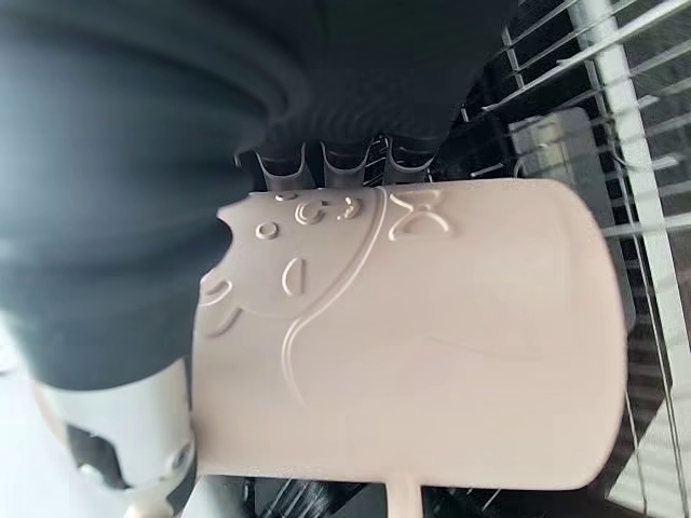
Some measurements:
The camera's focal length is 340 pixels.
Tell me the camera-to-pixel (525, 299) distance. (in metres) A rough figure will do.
0.08

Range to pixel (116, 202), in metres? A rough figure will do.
0.05

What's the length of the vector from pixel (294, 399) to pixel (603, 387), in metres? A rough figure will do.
0.06

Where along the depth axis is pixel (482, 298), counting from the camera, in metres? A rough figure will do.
0.08

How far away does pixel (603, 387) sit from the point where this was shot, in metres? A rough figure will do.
0.07

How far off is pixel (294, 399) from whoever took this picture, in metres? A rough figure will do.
0.08

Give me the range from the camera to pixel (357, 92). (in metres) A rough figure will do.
0.07

